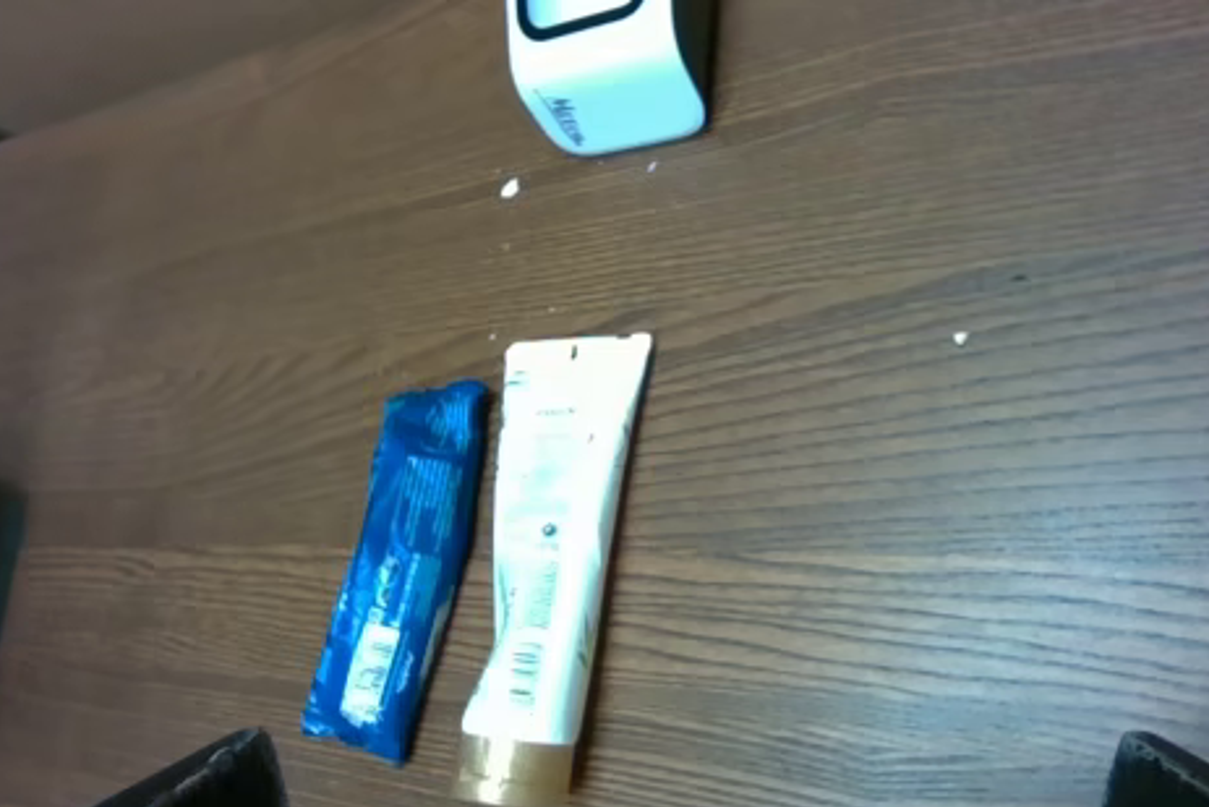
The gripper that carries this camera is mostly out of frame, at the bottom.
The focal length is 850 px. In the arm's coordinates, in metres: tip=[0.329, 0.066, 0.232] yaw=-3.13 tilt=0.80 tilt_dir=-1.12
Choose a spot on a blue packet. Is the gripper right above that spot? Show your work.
Blue packet: at (398, 588)
Going straight down, the gripper lands at: (954, 731)
Gap right in the image ≈ -0.241 m
Gap up in the image ≈ 0.059 m
Image right, in the arm's axes = (cos(yaw), sin(yaw)) = (cos(-3.13), sin(-3.13)) = (-1.000, -0.012)
Image up, in the arm's axes = (-sin(yaw), cos(yaw)) = (0.012, -1.000)
Move = gap right × image right + gap up × image up = -0.241 × (-1.000, -0.012) + 0.059 × (0.012, -1.000) = (0.242, -0.056) m
Goal = tip + move = (0.329, 0.066) + (0.242, -0.056) = (0.571, 0.010) m
Length of the move = √(0.242² + (-0.056)²) = 0.248 m
Lined up (within 0.02 m)? 0.248 ≥ 0.02, so no
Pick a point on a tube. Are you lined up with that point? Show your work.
Tube: at (573, 377)
Going straight down, the gripper lands at: (954, 731)
Gap right in the image ≈ -0.162 m
Gap up in the image ≈ 0.159 m
Image right, in the arm's axes = (cos(yaw), sin(yaw)) = (cos(-3.13), sin(-3.13)) = (-1.000, -0.012)
Image up, in the arm's axes = (-sin(yaw), cos(yaw)) = (0.012, -1.000)
Move = gap right × image right + gap up × image up = -0.162 × (-1.000, -0.012) + 0.159 × (0.012, -1.000) = (0.164, -0.157) m
Goal = tip + move = (0.329, 0.066) + (0.164, -0.157) = (0.493, -0.091) m
Length of the move = √(0.164² + (-0.157)²) = 0.227 m
Lined up (within 0.02 m)? 0.227 ≥ 0.02, so no
